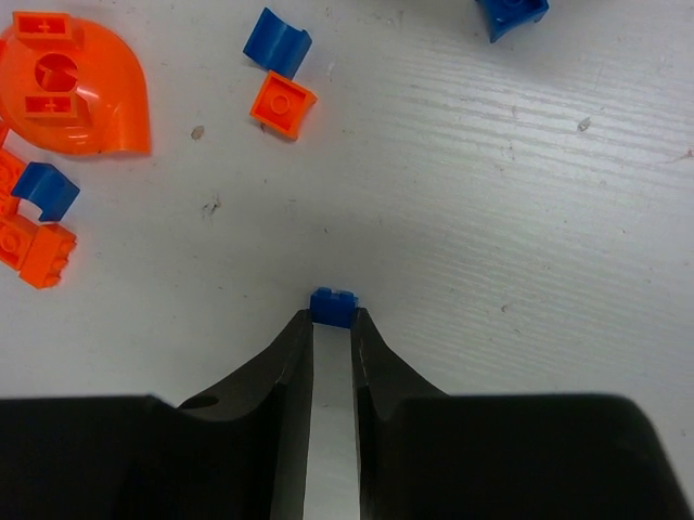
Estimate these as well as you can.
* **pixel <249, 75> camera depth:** 147 mm
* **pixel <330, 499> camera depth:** 168 mm
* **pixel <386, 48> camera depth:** 139 mm
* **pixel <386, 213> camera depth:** 148 mm
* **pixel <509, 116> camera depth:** 137 mm
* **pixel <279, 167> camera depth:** 150 mm
